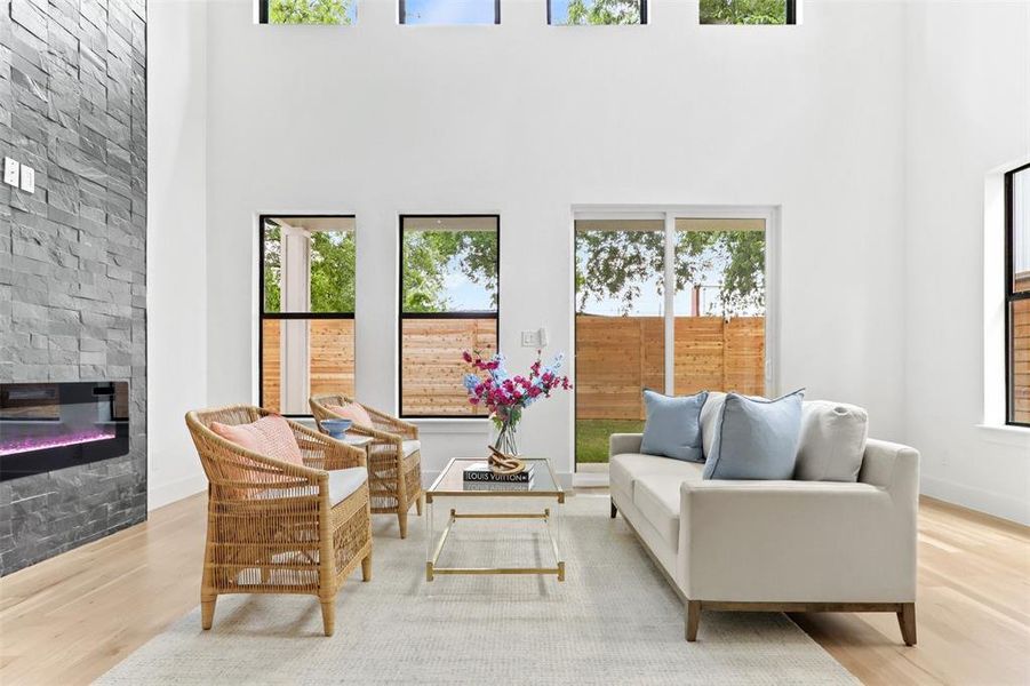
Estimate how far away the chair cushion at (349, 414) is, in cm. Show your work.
Edge pixels: (326, 405), (373, 426)
Actual size ≈ 33.0 cm
Size in the image = √((373 - 326)² + (426 - 405)²) = 51 px
Focal length ≈ 660 px
Distance = focal length × actual size / size in the image = 660 × 33.0 / 51 = 427.1 cm
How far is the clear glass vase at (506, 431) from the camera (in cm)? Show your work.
Edge pixels: (509, 412), (506, 456)
Actual size ≈ 23.3 cm
Size in the image = √((509 - 506)² + (456 - 412)²) = 44 px
Distance = focal length × actual size / size in the image = 660 × 23.3 / 44 = 349.5 cm
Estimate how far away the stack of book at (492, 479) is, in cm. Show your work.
Edge pixels: (462, 475), (534, 476)
Actual size ≈ 33.7 cm
Size in the image = √((534 - 462)² + (476 - 475)²) = 72 px
Distance = focal length × actual size / size in the image = 660 × 33.7 / 72 = 308.9 cm
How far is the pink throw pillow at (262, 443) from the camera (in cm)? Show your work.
Edge pixels: (209, 427), (302, 453)
Actual size ≈ 40.4 cm
Size in the image = √((302 - 209)² + (453 - 427)²) = 97 px
Distance = focal length × actual size / size in the image = 660 × 40.4 / 97 = 274.9 cm
